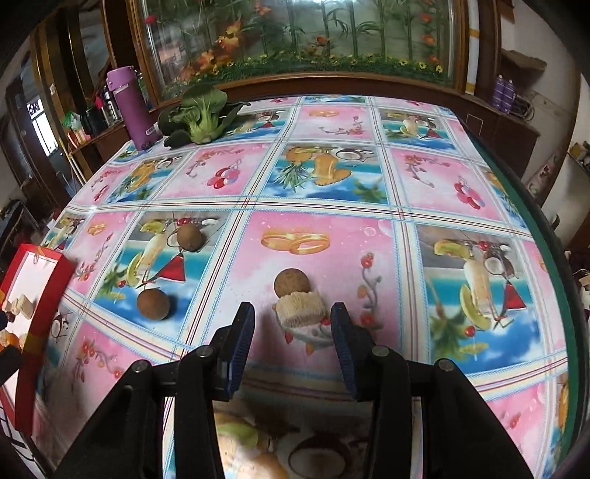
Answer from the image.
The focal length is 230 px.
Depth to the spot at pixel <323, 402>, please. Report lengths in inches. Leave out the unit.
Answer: 4.1
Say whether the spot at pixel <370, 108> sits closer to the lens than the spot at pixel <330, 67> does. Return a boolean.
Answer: True
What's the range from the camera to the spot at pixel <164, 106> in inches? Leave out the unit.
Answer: 40.2
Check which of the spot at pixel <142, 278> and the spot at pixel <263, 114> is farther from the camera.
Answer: spot at pixel <263, 114>
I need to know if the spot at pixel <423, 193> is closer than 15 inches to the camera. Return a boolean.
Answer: True
